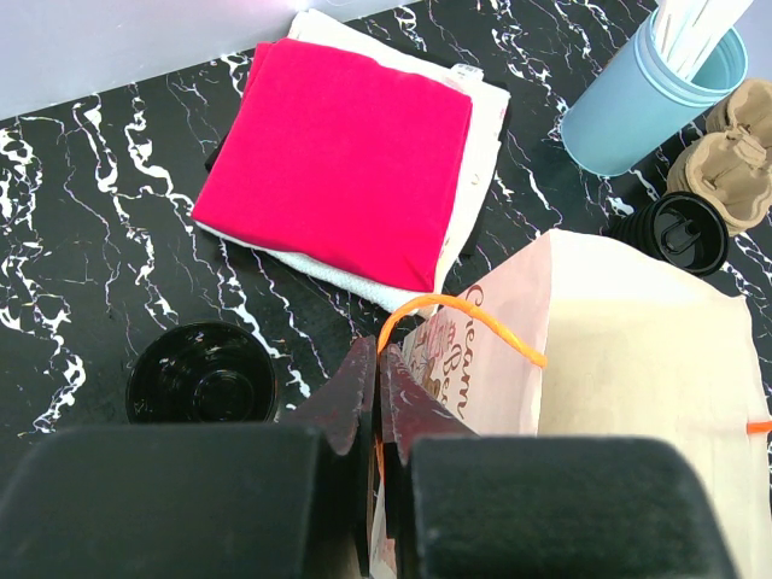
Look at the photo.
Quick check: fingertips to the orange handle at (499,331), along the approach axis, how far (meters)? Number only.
0.039
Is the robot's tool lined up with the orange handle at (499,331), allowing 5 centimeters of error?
no
